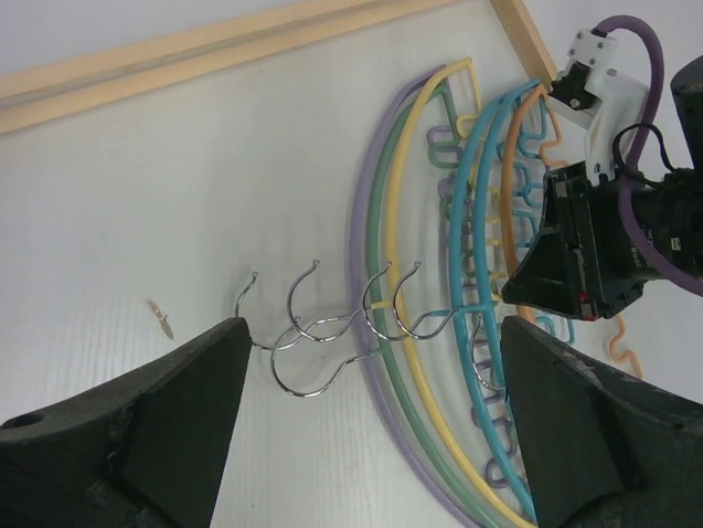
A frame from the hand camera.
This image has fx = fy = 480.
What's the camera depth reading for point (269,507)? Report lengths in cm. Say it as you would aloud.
thirty-two centimetres

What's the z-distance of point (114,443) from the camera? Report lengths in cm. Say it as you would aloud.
seven centimetres

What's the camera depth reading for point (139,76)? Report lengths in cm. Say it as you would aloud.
thirty-three centimetres

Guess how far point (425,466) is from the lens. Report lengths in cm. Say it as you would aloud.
thirty-six centimetres

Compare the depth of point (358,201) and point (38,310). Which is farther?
point (358,201)

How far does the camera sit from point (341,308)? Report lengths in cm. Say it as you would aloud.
thirty-six centimetres

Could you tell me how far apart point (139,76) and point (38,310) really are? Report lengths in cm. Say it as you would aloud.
seventeen centimetres

